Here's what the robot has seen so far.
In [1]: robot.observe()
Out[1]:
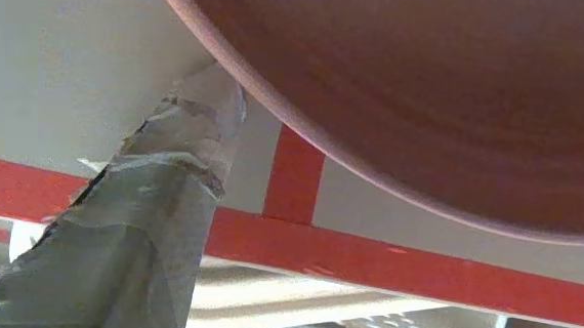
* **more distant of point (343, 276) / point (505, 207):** Point (343, 276)
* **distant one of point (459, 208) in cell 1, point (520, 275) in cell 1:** Point (520, 275) in cell 1
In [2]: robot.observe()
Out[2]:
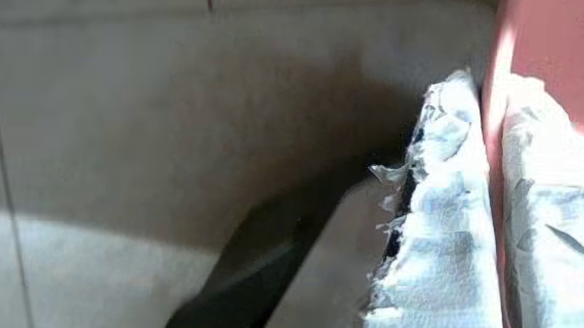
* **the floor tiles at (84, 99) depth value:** 62.1 centimetres
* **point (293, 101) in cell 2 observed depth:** 66.1 centimetres
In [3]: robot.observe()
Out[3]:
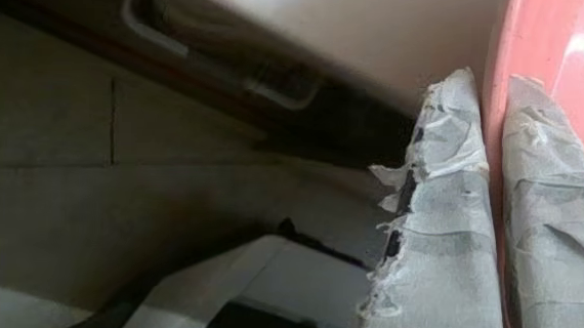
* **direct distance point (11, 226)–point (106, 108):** 21.0 centimetres
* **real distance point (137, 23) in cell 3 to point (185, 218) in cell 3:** 40.2 centimetres
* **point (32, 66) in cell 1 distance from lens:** 11.5 centimetres
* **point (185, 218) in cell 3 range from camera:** 112.2 centimetres
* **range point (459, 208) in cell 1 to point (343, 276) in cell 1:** 3.5 centimetres
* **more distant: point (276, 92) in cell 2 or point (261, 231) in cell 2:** Point (276, 92) in cell 2
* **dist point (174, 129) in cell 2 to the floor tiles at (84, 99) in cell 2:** 7.8 centimetres
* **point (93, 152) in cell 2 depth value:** 62.9 centimetres
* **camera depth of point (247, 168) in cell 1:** 11.7 centimetres
